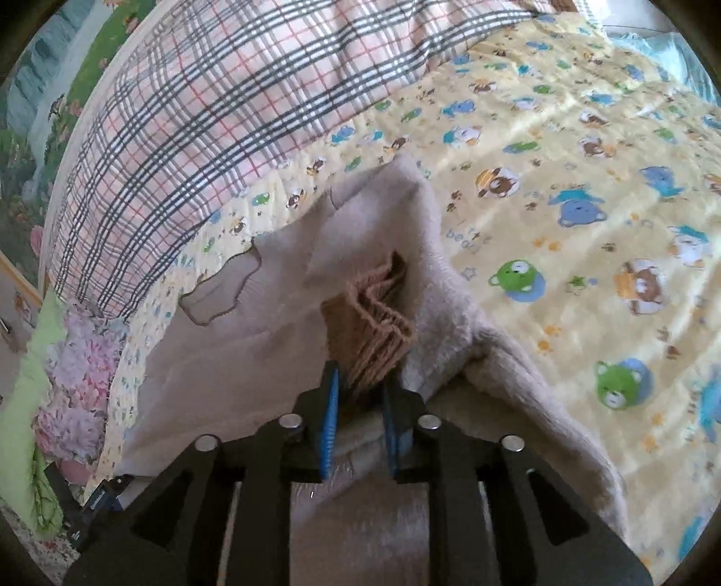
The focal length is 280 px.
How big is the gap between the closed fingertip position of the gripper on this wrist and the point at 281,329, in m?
0.099

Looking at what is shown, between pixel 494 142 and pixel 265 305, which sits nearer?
pixel 494 142

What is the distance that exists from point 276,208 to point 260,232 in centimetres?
3.5

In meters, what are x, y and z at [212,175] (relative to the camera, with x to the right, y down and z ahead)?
(-0.229, -0.193, 0.364)

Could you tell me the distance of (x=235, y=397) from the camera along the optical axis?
18.8 centimetres

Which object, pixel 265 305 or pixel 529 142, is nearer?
pixel 529 142

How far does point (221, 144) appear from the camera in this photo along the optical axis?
33.0 cm

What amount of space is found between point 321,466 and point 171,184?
1.533 ft

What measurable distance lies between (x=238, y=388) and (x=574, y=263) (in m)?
0.234

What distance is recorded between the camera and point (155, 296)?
43.8cm

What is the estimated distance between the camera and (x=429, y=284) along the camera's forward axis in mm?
109

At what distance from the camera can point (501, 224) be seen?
0.470 feet

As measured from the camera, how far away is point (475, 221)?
0.156 metres

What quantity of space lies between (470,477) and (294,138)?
41.3 cm

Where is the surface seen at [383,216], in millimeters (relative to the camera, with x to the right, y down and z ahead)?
(17, -53, 173)

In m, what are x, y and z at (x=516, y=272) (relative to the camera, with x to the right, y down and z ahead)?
(0.081, -0.013, 0.125)

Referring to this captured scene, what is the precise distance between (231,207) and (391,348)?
358 millimetres

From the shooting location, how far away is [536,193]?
0.443 ft

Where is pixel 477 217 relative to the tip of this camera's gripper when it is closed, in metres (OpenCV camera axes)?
(0.073, -0.086, 0.027)

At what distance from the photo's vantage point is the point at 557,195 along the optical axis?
125 millimetres

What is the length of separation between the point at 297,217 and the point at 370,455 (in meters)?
0.259

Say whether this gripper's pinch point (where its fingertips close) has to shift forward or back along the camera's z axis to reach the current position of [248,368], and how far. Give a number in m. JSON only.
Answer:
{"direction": "forward", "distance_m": 0.071}

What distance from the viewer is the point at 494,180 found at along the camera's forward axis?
0.517 feet

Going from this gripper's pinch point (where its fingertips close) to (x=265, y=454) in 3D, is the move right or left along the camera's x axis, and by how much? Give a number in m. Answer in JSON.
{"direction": "left", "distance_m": 0.026}

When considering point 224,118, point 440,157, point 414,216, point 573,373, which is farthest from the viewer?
point 224,118

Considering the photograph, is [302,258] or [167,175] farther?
[167,175]

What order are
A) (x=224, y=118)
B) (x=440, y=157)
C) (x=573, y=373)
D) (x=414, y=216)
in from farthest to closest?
(x=224, y=118) > (x=440, y=157) > (x=414, y=216) > (x=573, y=373)
